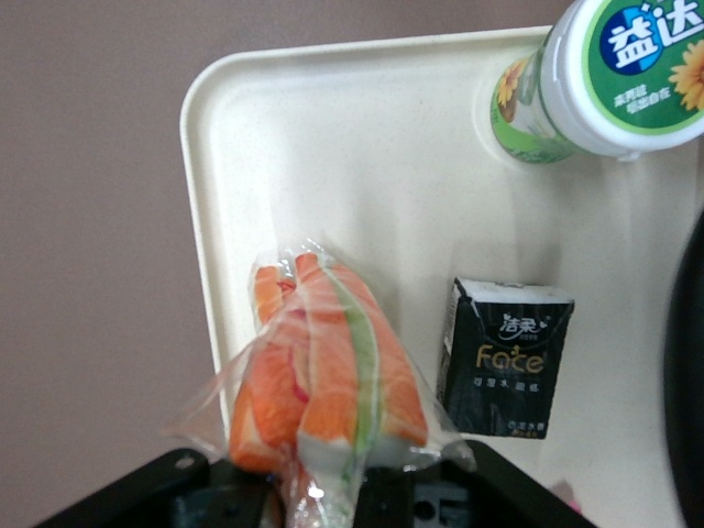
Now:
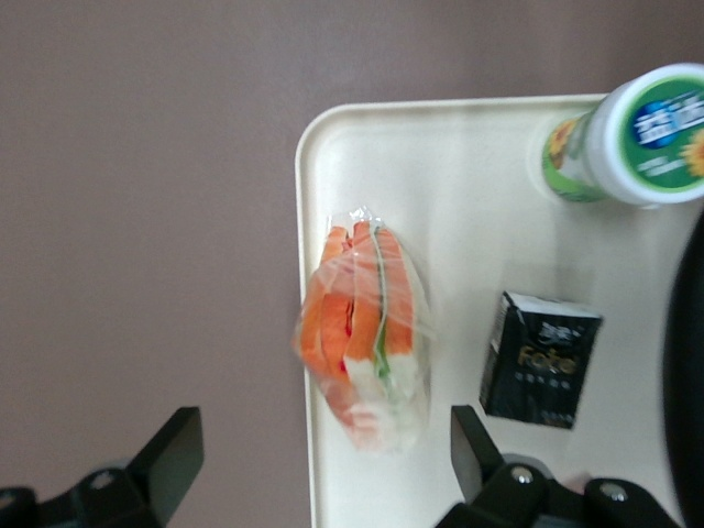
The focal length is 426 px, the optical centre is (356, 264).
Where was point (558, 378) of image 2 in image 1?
[524, 380]
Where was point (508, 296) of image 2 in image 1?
[460, 284]
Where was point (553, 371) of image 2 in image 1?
[519, 372]
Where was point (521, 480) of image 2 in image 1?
on the gripper
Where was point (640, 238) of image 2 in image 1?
[612, 203]
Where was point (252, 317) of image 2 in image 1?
[152, 330]
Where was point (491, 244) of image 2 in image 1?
[436, 222]
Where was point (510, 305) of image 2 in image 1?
[463, 296]
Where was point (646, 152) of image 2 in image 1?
[622, 80]
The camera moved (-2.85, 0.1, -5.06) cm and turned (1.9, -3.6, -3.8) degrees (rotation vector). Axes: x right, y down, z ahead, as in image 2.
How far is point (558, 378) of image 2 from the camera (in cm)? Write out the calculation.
Match in image 1: (524, 380)
Lens distortion: small
Without the rotation = (524, 380) rotated by (-1.9, 3.6, 3.8) degrees = (549, 411)
Shift in y = 411 - 378 = 33 px
Pixels from centre = 411 - 264 = 147 px
Depth = (focal length × move down - pixels from centre × move ahead) / shift = (426 × 0.1 - 147 × (-5.06)) / 33 = (42.6 - (-743.82)) / 33 = 786.42 / 33 = 23.8 cm
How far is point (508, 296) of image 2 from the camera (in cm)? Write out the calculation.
Match in image 1: (460, 284)
Lens distortion: small
Without the rotation = (460, 284) rotated by (-1.9, 3.6, 3.8) degrees = (487, 307)
Shift in x = 487 - 508 = -21 px
Pixels from centre = 487 - 356 = 131 px
Depth = (focal length × move right - pixels from centre × move ahead) / shift = (426 × (-2.85) - 131 × (-5.06)) / (-21) = (-1214.1 - (-662.86)) / (-21) = -551.24 / (-21) = 26.2 cm
